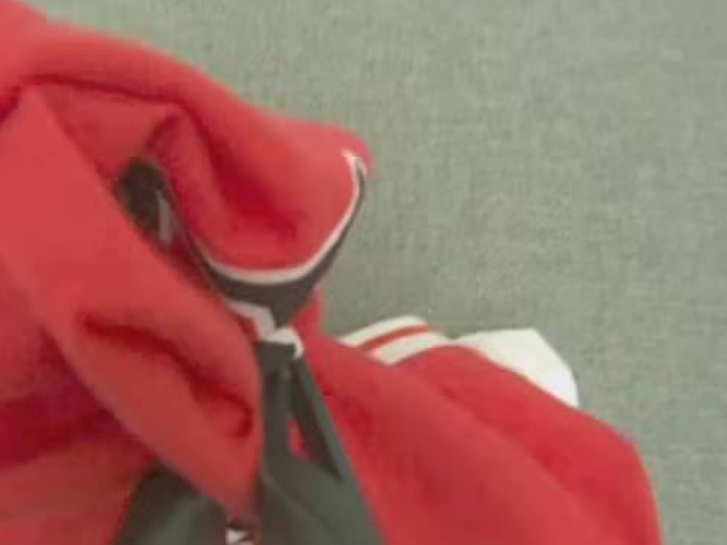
Operator: Using depth, how far is pixel 696,218 from pixel 563,300, in cm? No need to be exact.
Robot: 4cm
Operator: Report the depth value at pixel 696,218. In cm, please. No need to be exact.
Robot: 19cm
Operator: Give me the direct distance from pixel 712,135 to pixel 618,187. In cm, please. No need to be exact.
Robot: 3cm
Operator: What depth does the camera see pixel 563,300 at, in cm? No need to be exact.
Robot: 19cm
Operator: Could you estimate how far pixel 699,126 is from the camera, in cm? No need to be exact.
Robot: 20cm
Operator: Where along the depth axis is pixel 397,242, counting from the camera, in cm? No need to be exact.
Robot: 19cm
